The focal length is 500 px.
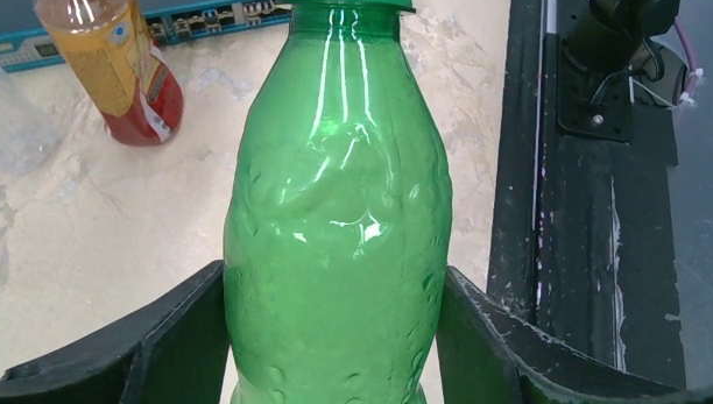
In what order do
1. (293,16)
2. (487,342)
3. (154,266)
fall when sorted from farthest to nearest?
(154,266)
(293,16)
(487,342)

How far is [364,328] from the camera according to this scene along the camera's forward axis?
0.113m

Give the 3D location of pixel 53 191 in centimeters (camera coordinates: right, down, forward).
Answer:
(-25.3, -0.9, 41.8)

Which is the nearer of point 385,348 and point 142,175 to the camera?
point 385,348

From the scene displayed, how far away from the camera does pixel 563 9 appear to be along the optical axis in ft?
1.742

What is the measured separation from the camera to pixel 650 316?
0.389 metres

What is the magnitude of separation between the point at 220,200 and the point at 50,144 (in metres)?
0.153

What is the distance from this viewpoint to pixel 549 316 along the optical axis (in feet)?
1.273

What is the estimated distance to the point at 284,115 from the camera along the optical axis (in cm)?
10.9

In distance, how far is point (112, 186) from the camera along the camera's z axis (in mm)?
422

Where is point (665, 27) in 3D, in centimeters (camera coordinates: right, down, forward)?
(25.8, -14.6, 41.0)

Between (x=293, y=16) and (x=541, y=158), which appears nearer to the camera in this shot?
(x=293, y=16)

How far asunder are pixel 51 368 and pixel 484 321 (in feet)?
0.245

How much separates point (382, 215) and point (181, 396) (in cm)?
5.5

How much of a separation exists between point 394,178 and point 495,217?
0.341m

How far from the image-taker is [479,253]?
413 millimetres

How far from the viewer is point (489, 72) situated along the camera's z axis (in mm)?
503

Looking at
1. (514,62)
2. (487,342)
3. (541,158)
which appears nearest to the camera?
(487,342)

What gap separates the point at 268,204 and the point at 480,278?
0.324 meters

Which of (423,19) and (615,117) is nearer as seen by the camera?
(615,117)

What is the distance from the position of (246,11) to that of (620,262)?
0.407 metres

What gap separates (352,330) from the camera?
4.45 inches

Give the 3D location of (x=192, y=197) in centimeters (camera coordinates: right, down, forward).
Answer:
(-13.7, -0.4, 42.2)
